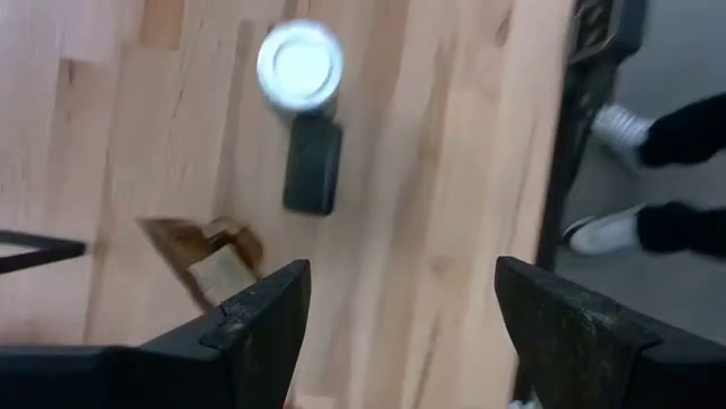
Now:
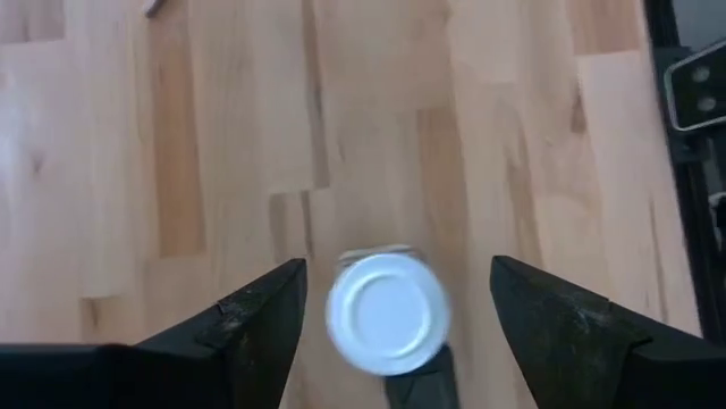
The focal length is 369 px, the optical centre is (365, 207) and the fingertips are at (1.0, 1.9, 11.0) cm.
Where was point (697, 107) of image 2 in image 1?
[587, 40]
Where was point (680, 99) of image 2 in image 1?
[580, 33]
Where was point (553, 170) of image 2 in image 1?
[470, 65]
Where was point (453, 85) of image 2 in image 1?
out of view
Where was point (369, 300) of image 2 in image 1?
[290, 54]
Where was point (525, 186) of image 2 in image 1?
[447, 68]
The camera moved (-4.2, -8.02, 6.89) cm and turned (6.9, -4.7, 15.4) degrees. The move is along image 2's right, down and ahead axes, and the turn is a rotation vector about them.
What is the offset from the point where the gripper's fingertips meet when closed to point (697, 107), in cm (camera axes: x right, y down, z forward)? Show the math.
In image 1: (587, 40)
Lens distortion: small
Corrected for the turn = (587, 40) rotated by (-6.9, 4.7, -15.4) degrees = (569, 29)
Parallax in x = 569 - 697 = -128 px
Pixels from centre = 569 - 365 = 204 px
Depth = (focal length × move right - pixels from centre × move ahead) / parallax = (369 × (-4.2) - 204 × 6.89) / (-128) = (-1549.8 - 1405.56) / (-128) = -2955.36 / (-128) = 23.1 cm
Right of the camera ≈ 21.1 cm
Down from the camera ≈ -6.4 cm
From the fingertips = (right, down, depth) - fingertips = (21.1, -6.4, 23.1) - (1.0, 1.9, 11.0) = (20.1, -8.3, 12.1) cm
Would the fingertips close on that exact spot? no
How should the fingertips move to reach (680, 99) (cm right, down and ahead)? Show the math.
In image 1: (580, 33)
Lens distortion: small
Corrected for the turn = (580, 33) rotated by (-6.9, 4.7, -15.4) degrees = (560, 25)
Parallax in x = 560 - 680 = -120 px
Pixels from centre = 560 - 365 = 195 px
Depth = (focal length × move right - pixels from centre × move ahead) / parallax = (369 × (-4.2) - 195 × 6.89) / (-120) = (-1549.8 - 1343.55) / (-120) = -2893.35 / (-120) = 24.1 cm
Right of the camera ≈ 20.9 cm
Down from the camera ≈ -7.2 cm
From the fingertips = (right, down, depth) - fingertips = (20.9, -7.2, 24.1) - (1.0, 1.9, 11.0) = (19.9, -9.1, 13.1) cm
Would the fingertips close on that exact spot? no
